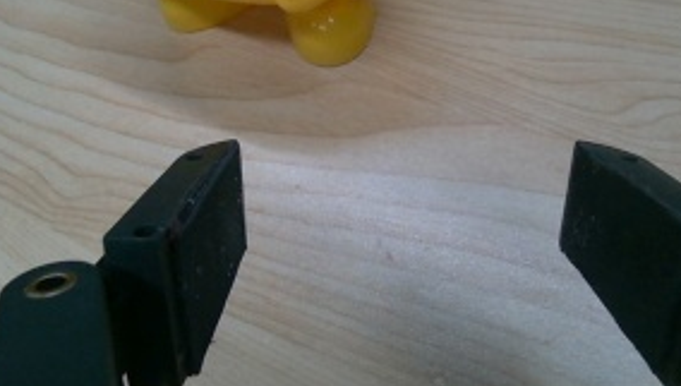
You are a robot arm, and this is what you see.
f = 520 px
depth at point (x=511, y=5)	0.18 meters
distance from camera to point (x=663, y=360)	0.07 meters
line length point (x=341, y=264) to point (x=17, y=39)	0.17 meters
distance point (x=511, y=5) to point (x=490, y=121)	0.05 meters
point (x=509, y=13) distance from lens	0.18 meters
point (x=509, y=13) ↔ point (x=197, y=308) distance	0.16 meters
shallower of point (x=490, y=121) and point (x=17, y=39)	point (x=490, y=121)
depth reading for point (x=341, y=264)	0.15 meters
